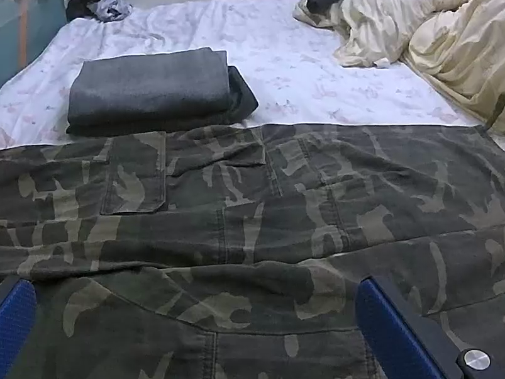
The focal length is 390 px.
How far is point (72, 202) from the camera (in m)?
0.465
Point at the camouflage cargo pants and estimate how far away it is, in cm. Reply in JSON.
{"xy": [211, 254], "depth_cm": 37.2}
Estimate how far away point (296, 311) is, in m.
0.309
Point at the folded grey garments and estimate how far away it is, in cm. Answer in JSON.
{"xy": [155, 94], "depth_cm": 60.8}
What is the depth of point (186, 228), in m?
0.406
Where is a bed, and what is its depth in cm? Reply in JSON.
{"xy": [274, 53], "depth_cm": 89.1}
